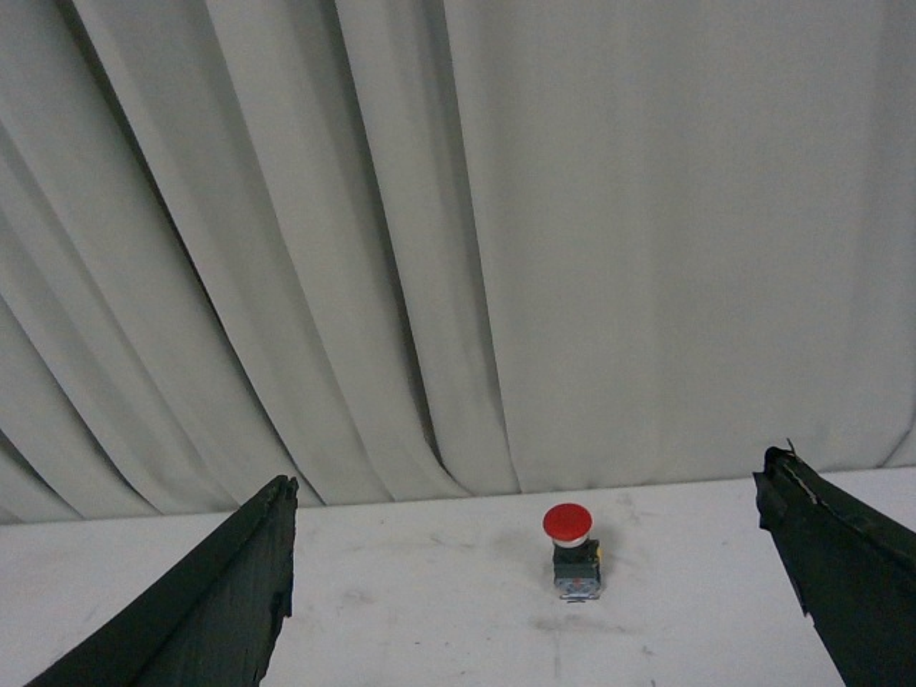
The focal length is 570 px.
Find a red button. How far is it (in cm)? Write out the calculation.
Pixel: (567, 521)
Opposite edges: (543, 522), (591, 522)
Apparent span = 591 - 543 = 48 px
Real span ≈ 3.9 cm
Depth = focal length × real span / apparent span = 570 × 3.9 / 48 = 46.3 cm
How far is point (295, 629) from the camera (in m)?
0.520
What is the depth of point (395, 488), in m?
0.620
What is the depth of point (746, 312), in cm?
44.7
